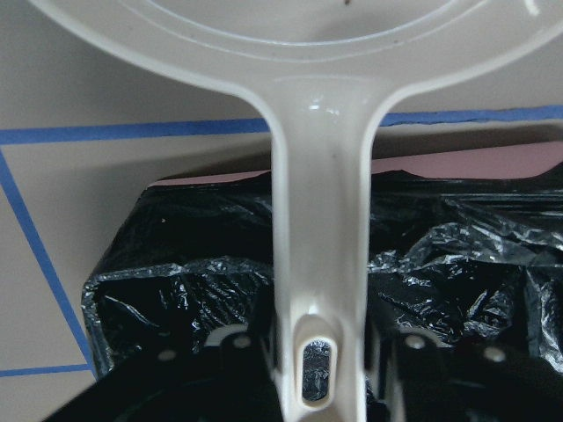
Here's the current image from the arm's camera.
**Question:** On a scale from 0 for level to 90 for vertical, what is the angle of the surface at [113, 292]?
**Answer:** 8 deg.

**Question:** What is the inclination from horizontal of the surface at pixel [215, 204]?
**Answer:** 64 deg.

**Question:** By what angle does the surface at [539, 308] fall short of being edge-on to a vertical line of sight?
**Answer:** 64 deg.

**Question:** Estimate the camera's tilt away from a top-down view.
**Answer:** 30 deg.

